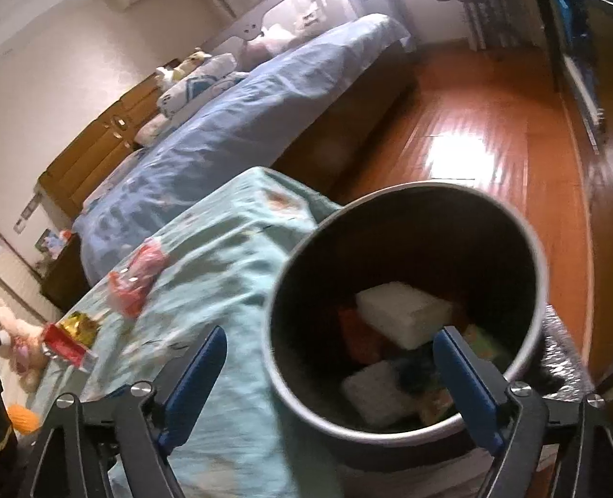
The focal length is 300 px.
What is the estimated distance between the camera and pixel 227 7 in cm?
222.4

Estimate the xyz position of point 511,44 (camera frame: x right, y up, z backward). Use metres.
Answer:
(1.404, 1.445, -1.341)

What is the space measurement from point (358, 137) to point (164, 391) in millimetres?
1184

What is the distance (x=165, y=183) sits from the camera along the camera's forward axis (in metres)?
0.62

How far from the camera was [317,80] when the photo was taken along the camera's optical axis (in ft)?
2.90

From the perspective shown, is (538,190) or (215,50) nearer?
(538,190)

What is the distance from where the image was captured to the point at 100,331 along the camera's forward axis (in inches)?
13.68

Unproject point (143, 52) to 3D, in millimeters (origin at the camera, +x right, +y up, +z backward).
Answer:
(-1560, 1809, -2027)

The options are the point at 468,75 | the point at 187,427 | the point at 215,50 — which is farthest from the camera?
the point at 215,50

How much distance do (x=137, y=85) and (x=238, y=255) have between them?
2.70 m

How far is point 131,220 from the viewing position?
1.898ft

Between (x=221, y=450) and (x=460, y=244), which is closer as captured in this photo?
(x=221, y=450)

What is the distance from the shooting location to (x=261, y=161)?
77.2 cm

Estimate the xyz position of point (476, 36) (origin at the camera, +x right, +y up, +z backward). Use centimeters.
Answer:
(115.2, 149.0, -143.2)

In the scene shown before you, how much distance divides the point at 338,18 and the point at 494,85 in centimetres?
98.9

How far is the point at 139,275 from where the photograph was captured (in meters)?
0.31

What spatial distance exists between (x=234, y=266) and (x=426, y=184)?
171 mm

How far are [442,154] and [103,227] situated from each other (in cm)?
106.7

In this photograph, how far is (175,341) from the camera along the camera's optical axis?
22.6cm

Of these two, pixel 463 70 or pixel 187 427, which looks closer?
pixel 187 427

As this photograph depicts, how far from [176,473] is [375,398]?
6.32 inches

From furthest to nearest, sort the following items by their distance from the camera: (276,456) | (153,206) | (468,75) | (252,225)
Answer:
1. (468,75)
2. (153,206)
3. (252,225)
4. (276,456)

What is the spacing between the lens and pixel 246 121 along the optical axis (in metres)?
0.73
